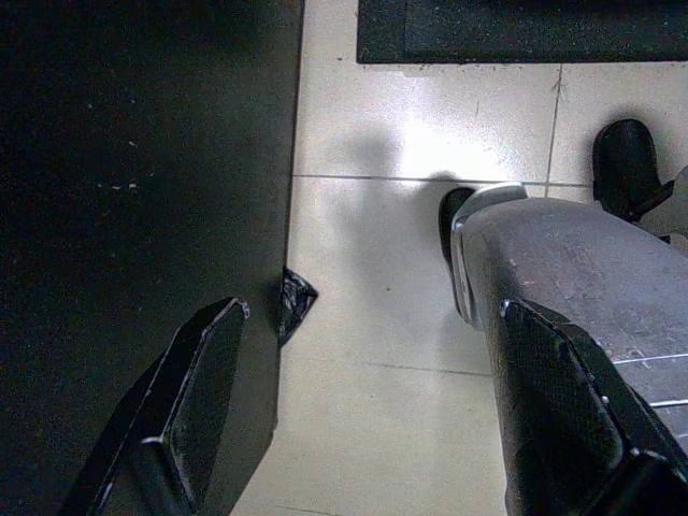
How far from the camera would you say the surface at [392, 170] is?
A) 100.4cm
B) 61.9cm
B
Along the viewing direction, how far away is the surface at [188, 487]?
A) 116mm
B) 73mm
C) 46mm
B
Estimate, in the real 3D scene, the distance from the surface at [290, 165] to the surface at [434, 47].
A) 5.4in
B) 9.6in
B
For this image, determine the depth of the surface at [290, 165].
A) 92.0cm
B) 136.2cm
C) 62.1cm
C
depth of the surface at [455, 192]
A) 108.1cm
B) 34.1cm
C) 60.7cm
C
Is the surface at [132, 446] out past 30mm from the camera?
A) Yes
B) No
A
